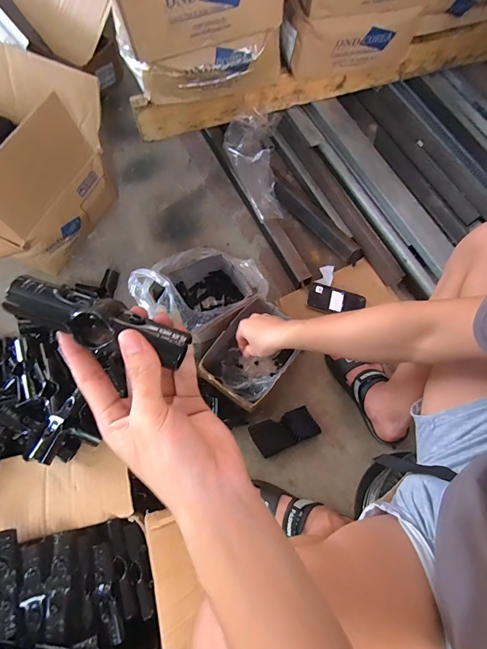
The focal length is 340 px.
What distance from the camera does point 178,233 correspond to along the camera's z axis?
35.96 inches

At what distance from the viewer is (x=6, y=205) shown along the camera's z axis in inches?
27.25

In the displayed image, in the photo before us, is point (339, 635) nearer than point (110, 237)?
Yes

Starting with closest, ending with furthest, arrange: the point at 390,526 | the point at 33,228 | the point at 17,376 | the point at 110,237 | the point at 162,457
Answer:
the point at 162,457, the point at 390,526, the point at 17,376, the point at 33,228, the point at 110,237

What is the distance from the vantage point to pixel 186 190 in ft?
3.202

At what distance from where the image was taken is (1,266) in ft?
2.736

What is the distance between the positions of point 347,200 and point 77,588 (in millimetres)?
992

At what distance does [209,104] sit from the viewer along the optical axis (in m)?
0.908

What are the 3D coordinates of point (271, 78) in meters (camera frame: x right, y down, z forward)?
(0.075, -0.622, 0.915)

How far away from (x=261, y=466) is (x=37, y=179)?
29.64 inches

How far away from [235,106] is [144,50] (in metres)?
0.274

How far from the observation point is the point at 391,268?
0.859 metres

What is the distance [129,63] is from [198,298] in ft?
1.822

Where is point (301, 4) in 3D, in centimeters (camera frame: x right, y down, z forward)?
(13.4, -71.9, 82.0)

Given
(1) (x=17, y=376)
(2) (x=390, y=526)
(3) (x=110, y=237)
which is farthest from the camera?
(3) (x=110, y=237)

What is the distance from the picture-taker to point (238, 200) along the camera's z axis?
38.45 inches

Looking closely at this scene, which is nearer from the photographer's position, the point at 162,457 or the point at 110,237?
the point at 162,457

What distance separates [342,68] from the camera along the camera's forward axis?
0.918 m

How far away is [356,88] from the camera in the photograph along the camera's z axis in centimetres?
105.0

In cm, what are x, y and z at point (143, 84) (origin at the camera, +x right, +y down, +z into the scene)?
(-23.1, -55.0, 83.7)

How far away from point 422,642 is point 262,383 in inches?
17.03

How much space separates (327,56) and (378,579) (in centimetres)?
107.8

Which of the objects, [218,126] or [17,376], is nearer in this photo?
[17,376]
